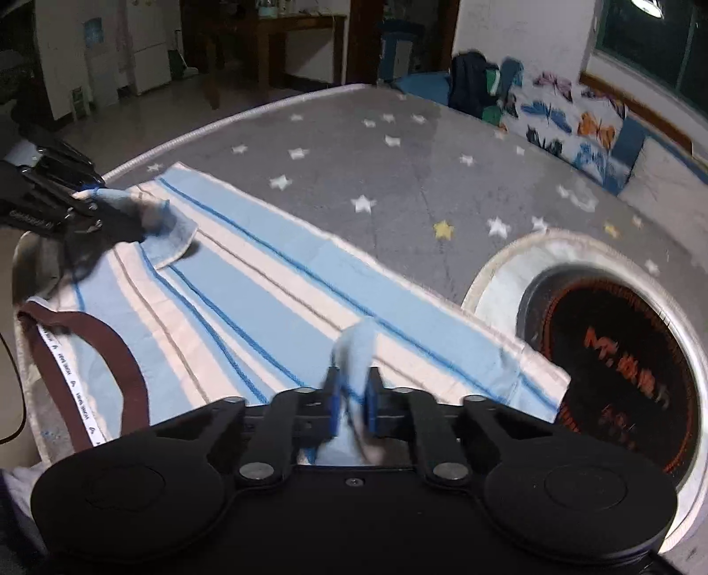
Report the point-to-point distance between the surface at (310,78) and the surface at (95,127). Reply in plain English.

Straight line: 230.7 centimetres.

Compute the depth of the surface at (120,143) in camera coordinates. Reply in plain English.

It's about 199.8 centimetres away.

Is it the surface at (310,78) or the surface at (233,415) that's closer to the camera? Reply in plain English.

The closer one is the surface at (233,415).

